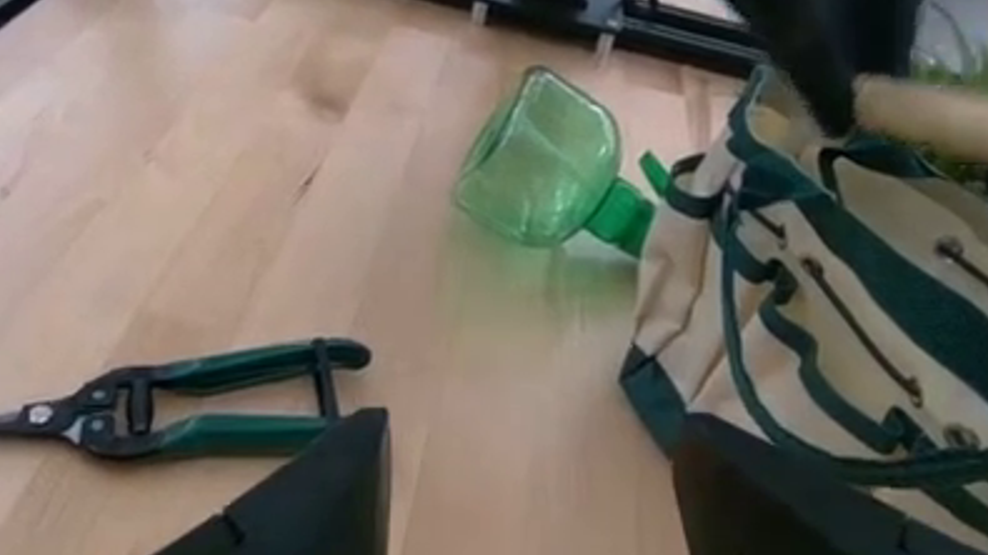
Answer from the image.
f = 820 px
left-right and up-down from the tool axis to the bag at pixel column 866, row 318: 10.9 cm to the right, then 3.1 cm down
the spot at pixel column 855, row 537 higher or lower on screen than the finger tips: lower
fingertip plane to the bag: 13.2 cm
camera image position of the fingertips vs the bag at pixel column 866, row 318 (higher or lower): lower
